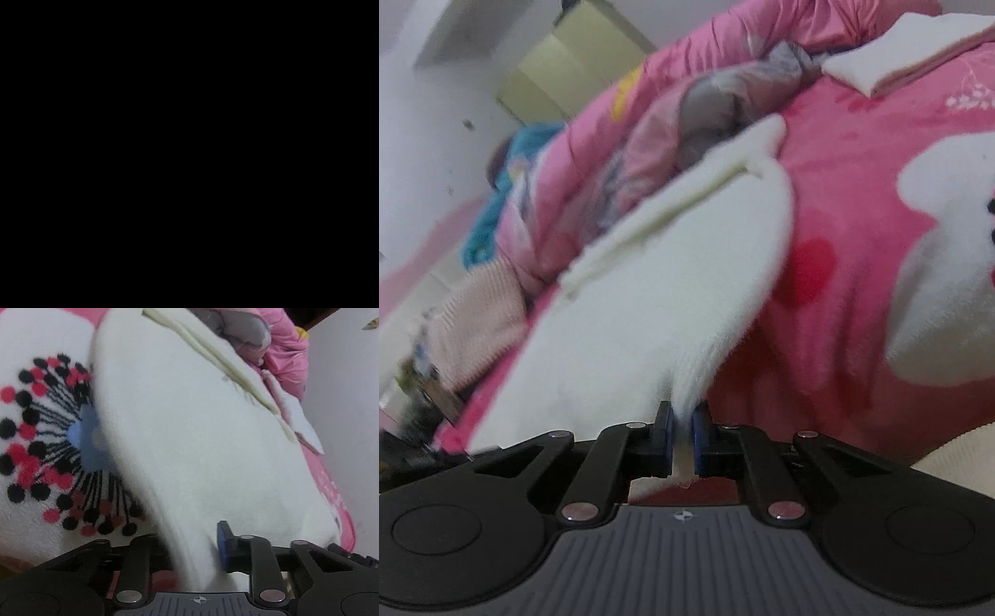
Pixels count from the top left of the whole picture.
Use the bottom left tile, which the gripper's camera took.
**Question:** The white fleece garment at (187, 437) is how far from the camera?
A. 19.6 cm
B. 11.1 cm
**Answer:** A.

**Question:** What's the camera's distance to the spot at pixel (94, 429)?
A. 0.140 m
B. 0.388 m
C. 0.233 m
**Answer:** A.

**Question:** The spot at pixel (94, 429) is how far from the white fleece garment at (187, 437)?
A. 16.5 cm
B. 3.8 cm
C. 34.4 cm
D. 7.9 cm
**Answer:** D.

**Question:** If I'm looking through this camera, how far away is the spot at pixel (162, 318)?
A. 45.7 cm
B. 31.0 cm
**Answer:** B.

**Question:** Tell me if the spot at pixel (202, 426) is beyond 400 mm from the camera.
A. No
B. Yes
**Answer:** A.

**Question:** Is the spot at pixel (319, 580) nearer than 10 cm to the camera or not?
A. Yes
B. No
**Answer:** A.

